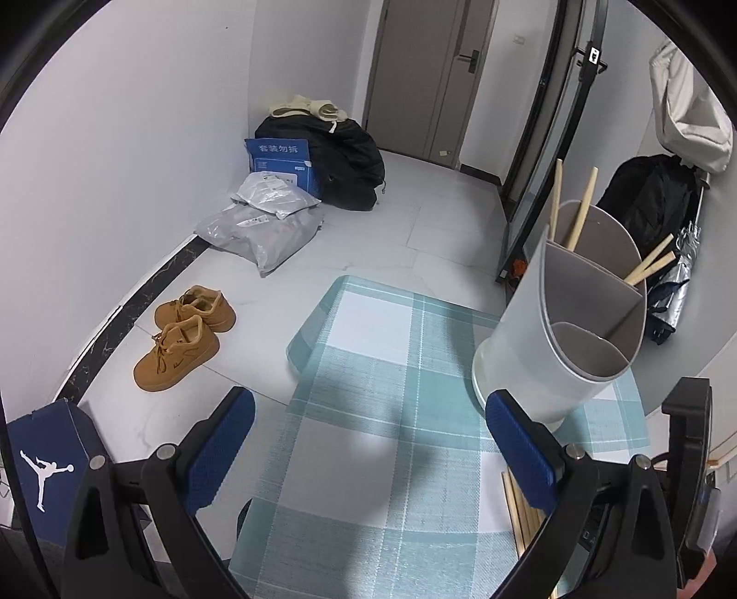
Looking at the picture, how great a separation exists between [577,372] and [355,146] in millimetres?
1161

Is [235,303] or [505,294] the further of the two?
[505,294]

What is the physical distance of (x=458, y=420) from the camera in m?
0.220

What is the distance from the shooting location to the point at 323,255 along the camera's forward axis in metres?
1.020

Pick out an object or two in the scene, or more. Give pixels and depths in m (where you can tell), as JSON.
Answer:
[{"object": "blue carton", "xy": [283, 164], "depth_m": 1.007}, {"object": "navy Jumpman shoebox", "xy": [49, 466]}]

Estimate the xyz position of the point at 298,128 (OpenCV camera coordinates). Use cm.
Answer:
(-27.4, -73.0, 92.0)

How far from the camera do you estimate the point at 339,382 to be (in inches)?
8.96

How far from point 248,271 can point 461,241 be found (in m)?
0.934

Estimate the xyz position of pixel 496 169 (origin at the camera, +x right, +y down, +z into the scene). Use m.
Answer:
(1.068, -1.205, 1.971)

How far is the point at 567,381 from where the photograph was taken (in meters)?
0.149

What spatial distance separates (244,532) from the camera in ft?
0.434

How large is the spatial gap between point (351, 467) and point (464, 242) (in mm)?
1249

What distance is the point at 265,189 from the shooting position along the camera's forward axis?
95.9 centimetres

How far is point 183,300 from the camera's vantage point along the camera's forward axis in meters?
0.660

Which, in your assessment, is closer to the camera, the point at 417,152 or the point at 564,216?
the point at 564,216

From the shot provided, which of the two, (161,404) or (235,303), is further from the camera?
(235,303)

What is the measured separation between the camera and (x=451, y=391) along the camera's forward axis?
0.239m

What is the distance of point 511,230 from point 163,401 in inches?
60.23
